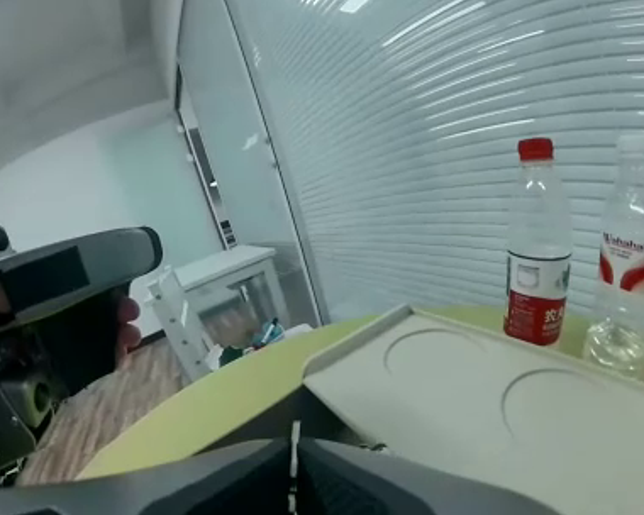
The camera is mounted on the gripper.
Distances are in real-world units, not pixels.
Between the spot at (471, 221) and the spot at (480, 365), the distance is 37.1cm.
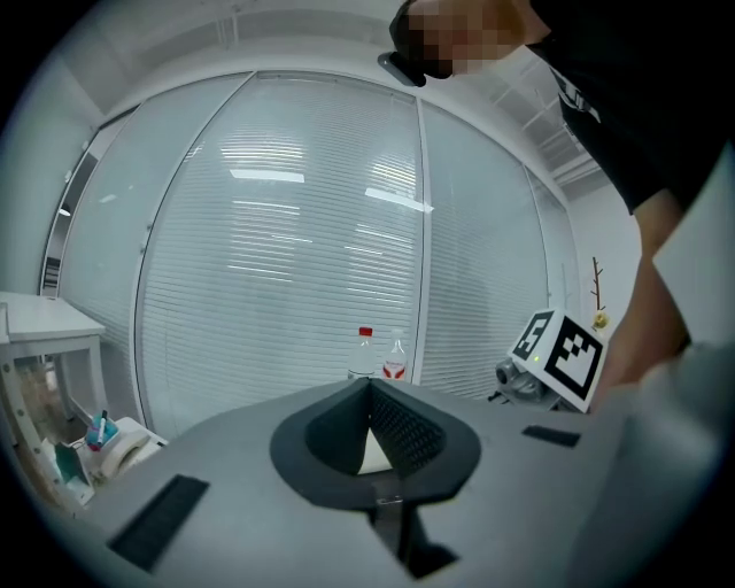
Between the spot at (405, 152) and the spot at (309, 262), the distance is 72.0cm.
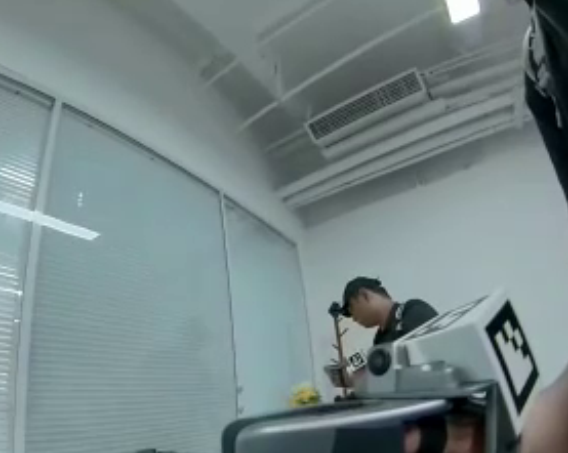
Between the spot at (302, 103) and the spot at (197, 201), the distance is 164.5cm.
